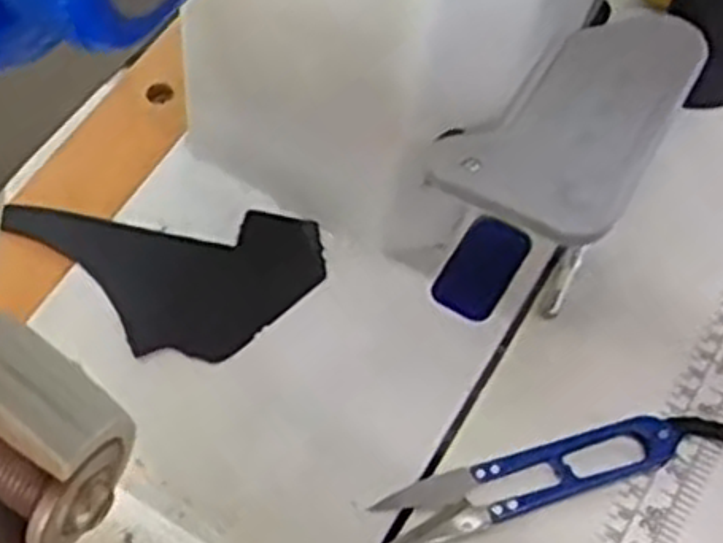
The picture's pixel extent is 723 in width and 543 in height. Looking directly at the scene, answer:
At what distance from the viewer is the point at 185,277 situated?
457 millimetres

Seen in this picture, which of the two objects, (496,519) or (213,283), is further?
(213,283)

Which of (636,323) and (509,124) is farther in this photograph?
(636,323)

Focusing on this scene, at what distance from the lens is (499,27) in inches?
13.88

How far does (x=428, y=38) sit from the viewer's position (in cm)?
34.9

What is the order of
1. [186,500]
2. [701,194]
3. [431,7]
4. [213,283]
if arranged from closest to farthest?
1. [431,7]
2. [186,500]
3. [213,283]
4. [701,194]

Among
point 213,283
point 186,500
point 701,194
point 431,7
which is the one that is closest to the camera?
point 431,7

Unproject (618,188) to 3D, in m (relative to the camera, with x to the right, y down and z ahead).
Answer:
(0.091, -0.030, 0.386)

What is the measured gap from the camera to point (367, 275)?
0.475m

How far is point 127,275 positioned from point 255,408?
3.37 inches

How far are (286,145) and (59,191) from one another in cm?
11.9

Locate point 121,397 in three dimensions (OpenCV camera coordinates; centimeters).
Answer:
(-10.1, 5.4, 42.5)

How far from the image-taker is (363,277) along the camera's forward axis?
474mm

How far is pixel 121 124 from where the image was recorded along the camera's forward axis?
1.667ft

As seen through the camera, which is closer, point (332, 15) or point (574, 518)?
point (332, 15)

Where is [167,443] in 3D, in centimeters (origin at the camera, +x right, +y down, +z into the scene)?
(-8.0, 7.1, 41.6)

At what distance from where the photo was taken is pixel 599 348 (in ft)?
1.525

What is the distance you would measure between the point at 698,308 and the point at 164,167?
0.822 feet

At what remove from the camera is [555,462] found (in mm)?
427

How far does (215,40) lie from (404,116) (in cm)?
8.3

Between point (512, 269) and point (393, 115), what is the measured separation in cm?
10.1

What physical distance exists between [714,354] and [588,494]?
0.090 m

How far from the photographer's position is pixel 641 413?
1.483ft
